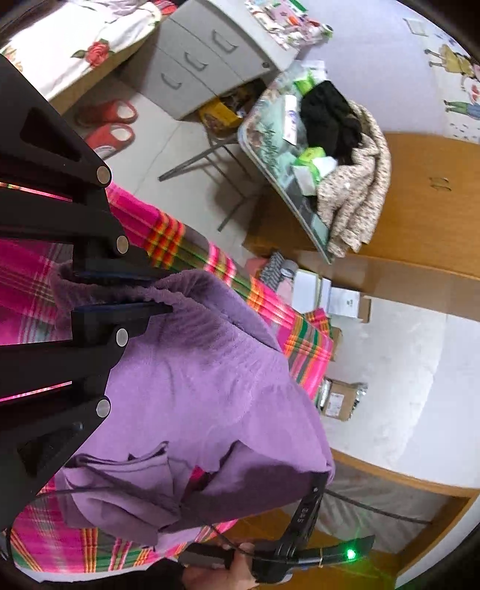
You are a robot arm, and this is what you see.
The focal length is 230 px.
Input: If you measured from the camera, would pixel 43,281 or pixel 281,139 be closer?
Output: pixel 43,281
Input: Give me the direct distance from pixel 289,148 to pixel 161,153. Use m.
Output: approximately 0.592 meters
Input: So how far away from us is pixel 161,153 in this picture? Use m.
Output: approximately 0.814 meters
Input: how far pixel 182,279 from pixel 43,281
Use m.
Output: approximately 0.104 meters
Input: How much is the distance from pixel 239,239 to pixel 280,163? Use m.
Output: approximately 0.756 meters
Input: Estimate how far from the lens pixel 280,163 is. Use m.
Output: approximately 0.469 meters
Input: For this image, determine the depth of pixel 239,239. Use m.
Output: approximately 1.223 meters
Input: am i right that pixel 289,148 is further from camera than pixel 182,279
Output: yes
